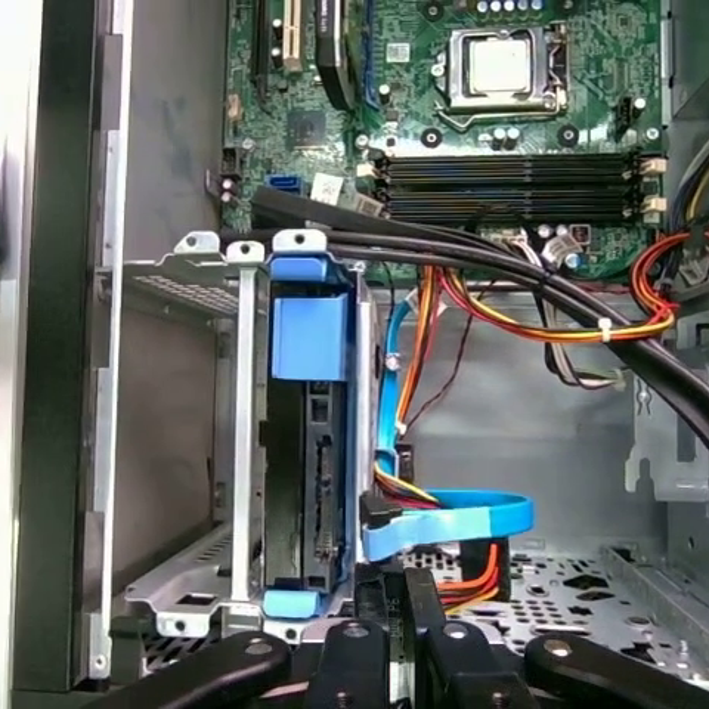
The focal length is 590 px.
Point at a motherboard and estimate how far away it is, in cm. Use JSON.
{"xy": [488, 117], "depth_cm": 32.2}
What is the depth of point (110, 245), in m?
0.183
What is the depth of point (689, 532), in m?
0.283
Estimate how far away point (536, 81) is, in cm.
31.7
